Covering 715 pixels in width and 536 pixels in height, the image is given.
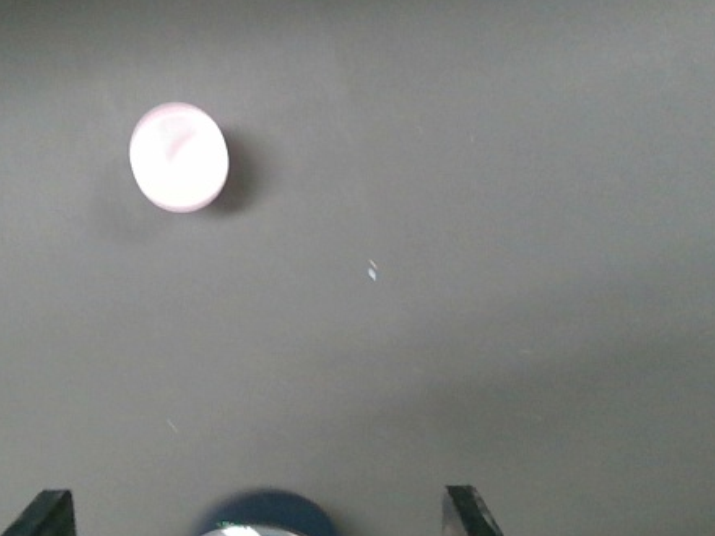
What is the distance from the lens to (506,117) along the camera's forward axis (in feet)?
1.896

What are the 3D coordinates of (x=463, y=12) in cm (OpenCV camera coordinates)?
(9.1, -22.2, 56.5)

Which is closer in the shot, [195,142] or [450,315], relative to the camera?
[195,142]

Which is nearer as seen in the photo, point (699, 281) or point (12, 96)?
point (12, 96)

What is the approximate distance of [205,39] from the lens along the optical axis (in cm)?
55.0

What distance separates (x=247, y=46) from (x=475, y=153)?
8.78 inches

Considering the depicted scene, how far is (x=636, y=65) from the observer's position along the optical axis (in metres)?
0.582

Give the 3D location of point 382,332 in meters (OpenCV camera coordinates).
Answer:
(0.022, 0.060, 0.589)

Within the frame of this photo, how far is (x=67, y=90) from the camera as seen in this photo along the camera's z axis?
0.544 metres

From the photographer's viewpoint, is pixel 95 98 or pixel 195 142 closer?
pixel 195 142

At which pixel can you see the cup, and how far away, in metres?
[179, 156], 0.502 metres

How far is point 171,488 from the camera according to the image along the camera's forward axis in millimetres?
589

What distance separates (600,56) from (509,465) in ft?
1.258

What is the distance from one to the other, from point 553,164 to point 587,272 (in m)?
0.104

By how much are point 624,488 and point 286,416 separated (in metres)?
0.335

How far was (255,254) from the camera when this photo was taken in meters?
0.573

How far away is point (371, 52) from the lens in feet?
1.845

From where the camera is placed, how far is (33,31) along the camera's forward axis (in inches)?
21.11
